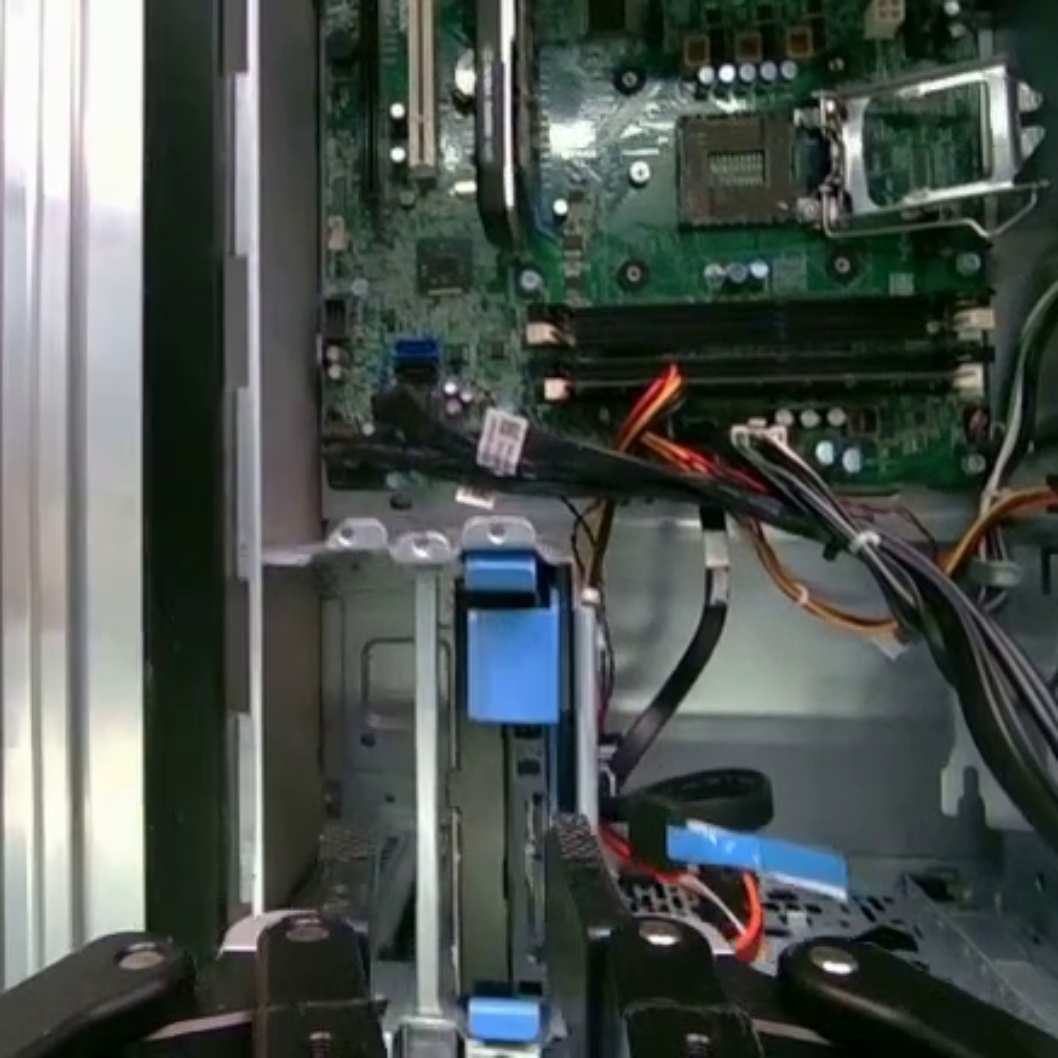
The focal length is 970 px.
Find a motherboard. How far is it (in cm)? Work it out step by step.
Pixel: (640, 136)
Edge pixels: (324, 189), (1026, 193)
Span in pixels = √((1026 − 324)² + (193 − 189)²) = 702 px
Physical span ≈ 24.8 cm
Depth = focal length × physical span / span in pixels = 970 × 24.8 / 702 = 34.3 cm
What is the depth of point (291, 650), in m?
0.339
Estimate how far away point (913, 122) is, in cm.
34.5
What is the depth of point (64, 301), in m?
0.416
